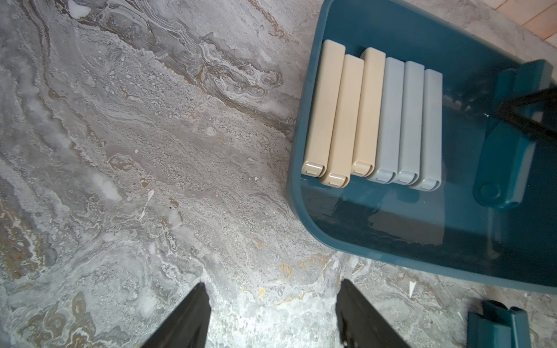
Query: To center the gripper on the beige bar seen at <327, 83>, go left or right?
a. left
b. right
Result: b
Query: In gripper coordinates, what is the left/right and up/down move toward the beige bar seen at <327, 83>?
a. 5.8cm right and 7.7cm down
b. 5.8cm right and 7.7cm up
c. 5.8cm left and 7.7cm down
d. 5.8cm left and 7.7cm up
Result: b
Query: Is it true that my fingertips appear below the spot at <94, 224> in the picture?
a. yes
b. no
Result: a
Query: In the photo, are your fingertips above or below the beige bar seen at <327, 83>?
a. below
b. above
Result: a
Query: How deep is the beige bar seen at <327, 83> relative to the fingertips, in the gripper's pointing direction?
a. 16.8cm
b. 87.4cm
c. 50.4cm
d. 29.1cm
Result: a
